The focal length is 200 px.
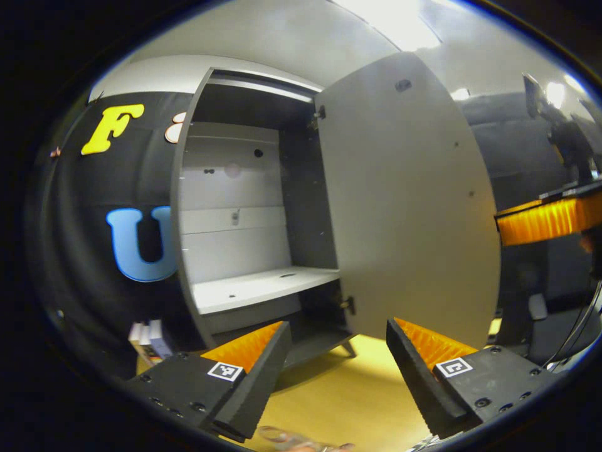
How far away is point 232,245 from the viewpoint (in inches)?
24.40

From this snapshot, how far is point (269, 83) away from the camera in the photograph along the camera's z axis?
0.437m

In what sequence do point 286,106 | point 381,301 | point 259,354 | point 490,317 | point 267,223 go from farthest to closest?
point 267,223, point 286,106, point 381,301, point 490,317, point 259,354

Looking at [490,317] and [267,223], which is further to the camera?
[267,223]

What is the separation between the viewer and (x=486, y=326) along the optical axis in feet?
0.607

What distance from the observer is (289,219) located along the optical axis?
70.5cm

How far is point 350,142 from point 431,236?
30.0 cm

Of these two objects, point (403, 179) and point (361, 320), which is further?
point (361, 320)

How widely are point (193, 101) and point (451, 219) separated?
0.556 metres

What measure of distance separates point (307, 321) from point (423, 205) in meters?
0.536

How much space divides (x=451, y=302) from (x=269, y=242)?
0.578 metres

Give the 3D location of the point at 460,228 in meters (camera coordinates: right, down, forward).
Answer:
(0.249, 0.003, 0.243)

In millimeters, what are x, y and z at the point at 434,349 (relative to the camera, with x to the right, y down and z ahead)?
(70, 79, 72)

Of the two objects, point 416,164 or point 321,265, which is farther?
point 321,265

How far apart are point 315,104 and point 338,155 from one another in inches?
9.66

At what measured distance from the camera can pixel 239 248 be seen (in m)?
0.632

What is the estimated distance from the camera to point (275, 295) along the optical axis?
1.187ft

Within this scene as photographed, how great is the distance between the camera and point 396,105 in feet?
1.010

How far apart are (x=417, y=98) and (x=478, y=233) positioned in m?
0.306

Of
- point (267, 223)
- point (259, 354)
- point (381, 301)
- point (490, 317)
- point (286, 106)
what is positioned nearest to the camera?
point (259, 354)

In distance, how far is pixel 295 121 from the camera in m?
0.628

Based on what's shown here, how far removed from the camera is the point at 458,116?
0.688ft

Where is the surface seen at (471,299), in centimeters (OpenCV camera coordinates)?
(27.6, 14.1, 22.0)
